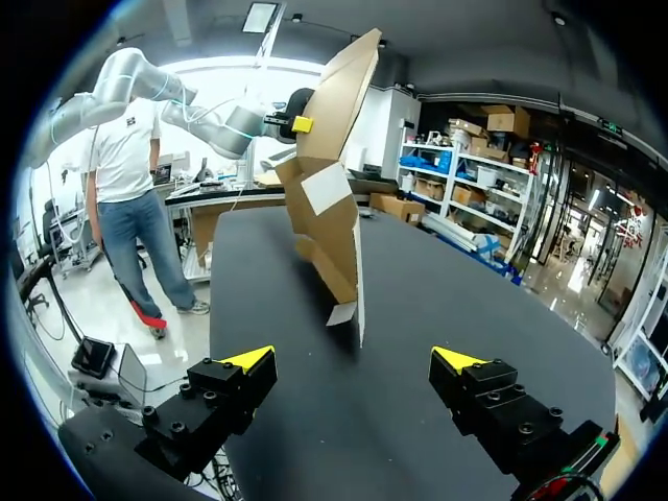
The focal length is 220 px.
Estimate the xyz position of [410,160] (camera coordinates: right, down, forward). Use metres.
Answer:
(1.015, -1.784, 3.260)

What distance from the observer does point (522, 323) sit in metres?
0.344

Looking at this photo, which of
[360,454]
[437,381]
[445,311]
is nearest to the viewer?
[437,381]

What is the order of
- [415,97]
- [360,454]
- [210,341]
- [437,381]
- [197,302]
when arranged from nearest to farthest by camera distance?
[437,381] → [360,454] → [210,341] → [197,302] → [415,97]

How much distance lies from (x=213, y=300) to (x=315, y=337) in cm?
17.8

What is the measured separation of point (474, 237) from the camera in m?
2.239

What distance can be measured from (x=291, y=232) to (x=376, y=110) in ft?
12.457

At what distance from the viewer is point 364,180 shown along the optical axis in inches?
89.06

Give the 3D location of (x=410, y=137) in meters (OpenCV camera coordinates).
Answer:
(1.071, -2.287, 3.277)

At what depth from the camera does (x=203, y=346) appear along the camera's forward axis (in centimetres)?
99.1

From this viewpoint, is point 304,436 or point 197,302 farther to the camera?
point 197,302

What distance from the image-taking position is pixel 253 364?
83mm

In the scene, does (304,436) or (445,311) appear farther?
(445,311)

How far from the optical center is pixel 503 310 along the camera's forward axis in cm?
38.0

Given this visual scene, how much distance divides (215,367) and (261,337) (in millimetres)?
203

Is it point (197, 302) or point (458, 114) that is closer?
point (197, 302)

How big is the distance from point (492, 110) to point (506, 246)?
1775mm

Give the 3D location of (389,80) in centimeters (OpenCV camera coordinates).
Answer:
(69.6, -324.4, 275.5)

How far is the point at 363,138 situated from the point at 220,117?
139.07 inches

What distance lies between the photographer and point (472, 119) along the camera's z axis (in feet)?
8.447

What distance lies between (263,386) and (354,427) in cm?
13.3

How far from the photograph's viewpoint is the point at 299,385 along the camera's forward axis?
203 millimetres

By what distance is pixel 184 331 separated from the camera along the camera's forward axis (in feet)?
3.387
